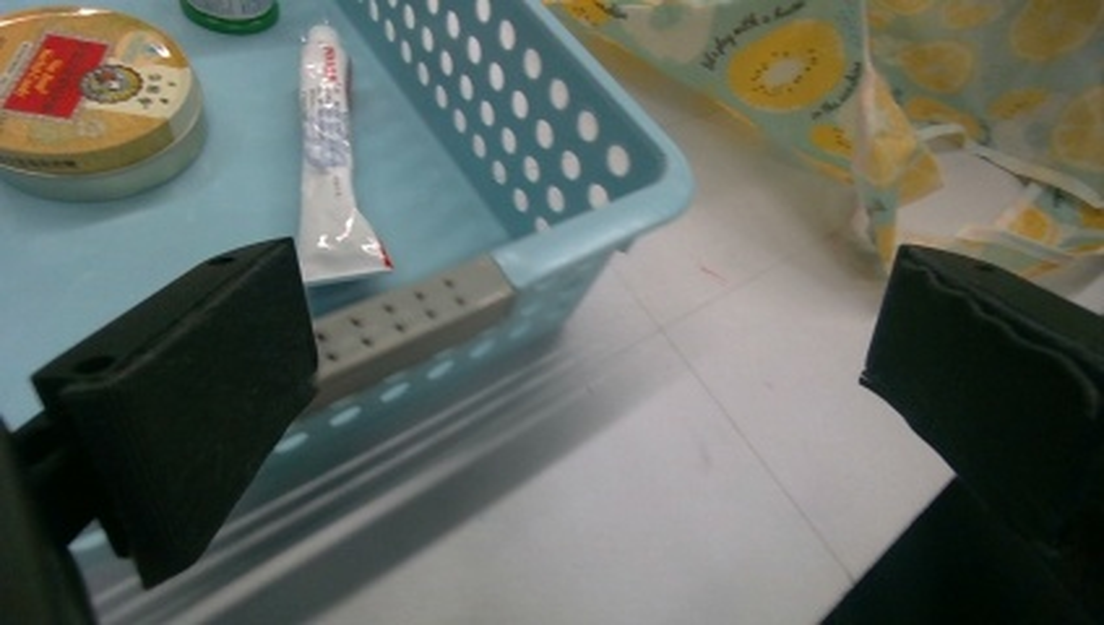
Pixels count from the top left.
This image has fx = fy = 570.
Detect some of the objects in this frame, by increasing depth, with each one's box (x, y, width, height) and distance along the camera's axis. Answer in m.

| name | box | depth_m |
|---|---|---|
| round yellow tin | [0, 8, 206, 193] | 0.180 |
| white toothpaste tube | [297, 26, 94, 258] | 0.183 |
| blue plastic basket | [0, 0, 693, 424] | 0.210 |
| yellow fruit print bag | [547, 0, 557, 276] | 0.242 |

